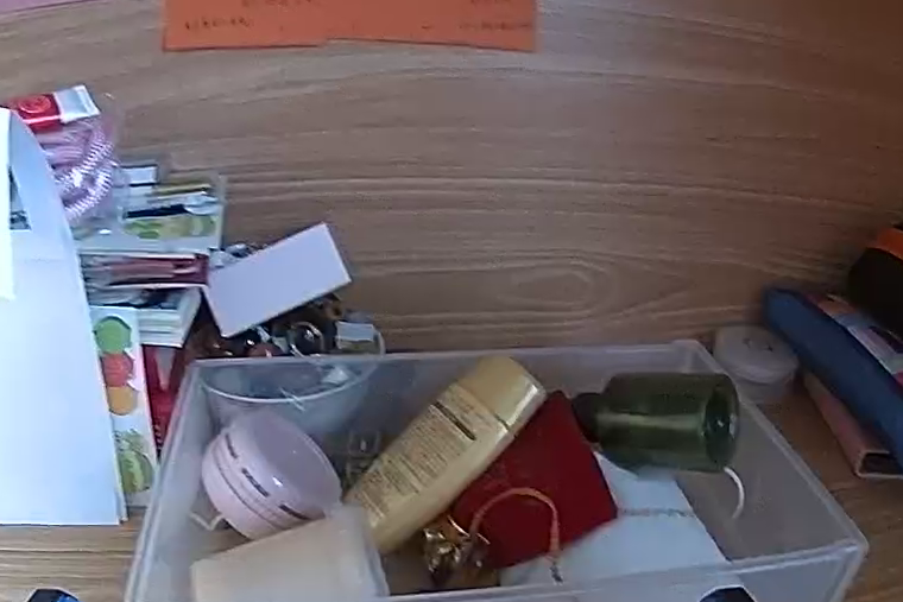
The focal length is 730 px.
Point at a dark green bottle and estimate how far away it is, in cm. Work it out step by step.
Pixel: (665, 418)
Edge pixels: (656, 372), (656, 471)
Size in the image = 471 - 372 = 99 px
Actual size ~ 4.1 cm
Depth = focal length * actual size / size in the image = 730 * 4.1 / 99 = 30.2 cm
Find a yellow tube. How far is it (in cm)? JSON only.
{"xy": [453, 437], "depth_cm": 31.2}
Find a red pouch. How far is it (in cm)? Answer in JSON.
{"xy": [536, 482], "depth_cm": 30.0}
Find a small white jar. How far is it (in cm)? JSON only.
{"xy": [755, 360], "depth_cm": 44.8}
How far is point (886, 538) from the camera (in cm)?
33.1
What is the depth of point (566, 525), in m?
0.284
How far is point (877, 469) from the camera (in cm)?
37.6
